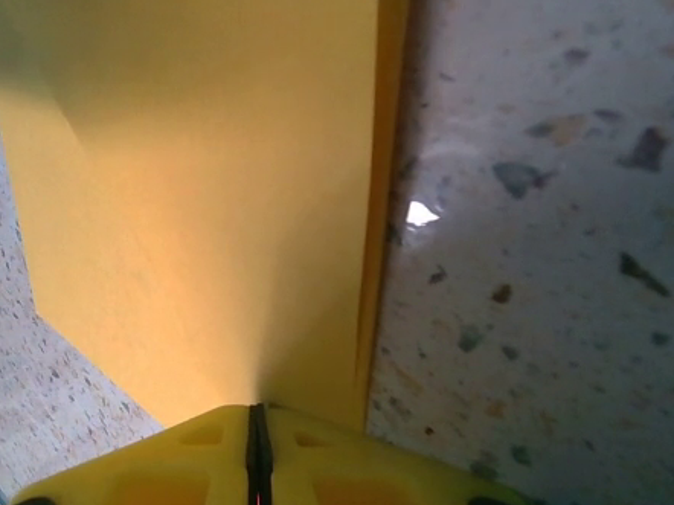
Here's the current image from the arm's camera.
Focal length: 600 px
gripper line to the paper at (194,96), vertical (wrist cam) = 5.2 centimeters up.
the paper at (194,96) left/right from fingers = 0.9 centimeters left.
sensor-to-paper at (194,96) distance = 7.7 centimeters.
